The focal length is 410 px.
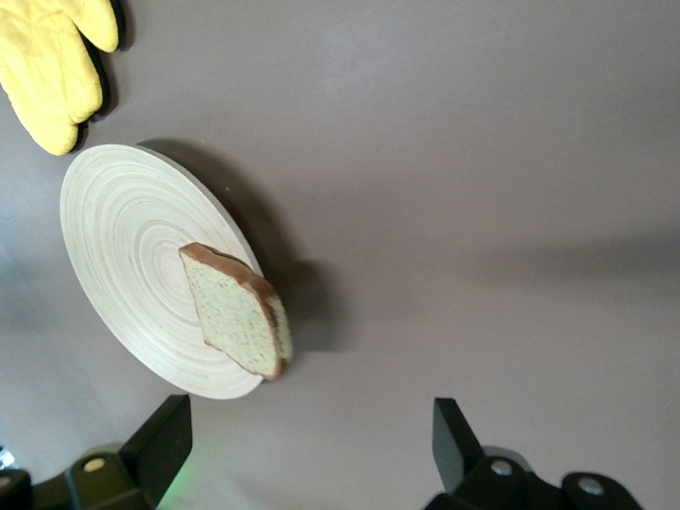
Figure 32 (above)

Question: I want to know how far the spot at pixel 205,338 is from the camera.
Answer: 17.3 inches

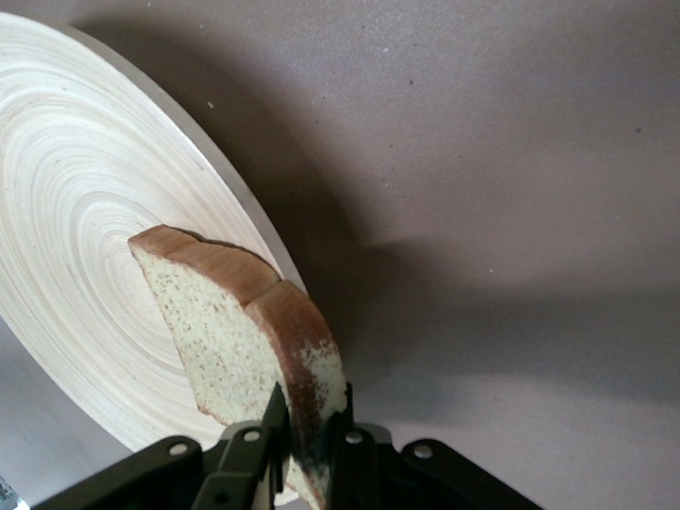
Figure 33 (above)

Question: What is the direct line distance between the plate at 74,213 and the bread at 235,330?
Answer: 6.2 inches

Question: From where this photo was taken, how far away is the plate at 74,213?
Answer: 9.6 inches

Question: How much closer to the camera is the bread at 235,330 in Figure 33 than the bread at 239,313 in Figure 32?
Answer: 8.1 inches

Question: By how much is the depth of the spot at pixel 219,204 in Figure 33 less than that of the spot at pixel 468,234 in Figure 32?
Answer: 5.5 inches

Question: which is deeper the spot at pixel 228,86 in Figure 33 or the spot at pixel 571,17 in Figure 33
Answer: the spot at pixel 228,86 in Figure 33

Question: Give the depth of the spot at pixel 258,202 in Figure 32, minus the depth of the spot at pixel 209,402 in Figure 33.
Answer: 6.4 inches

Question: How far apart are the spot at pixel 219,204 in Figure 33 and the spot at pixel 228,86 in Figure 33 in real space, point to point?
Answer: 2.2 inches

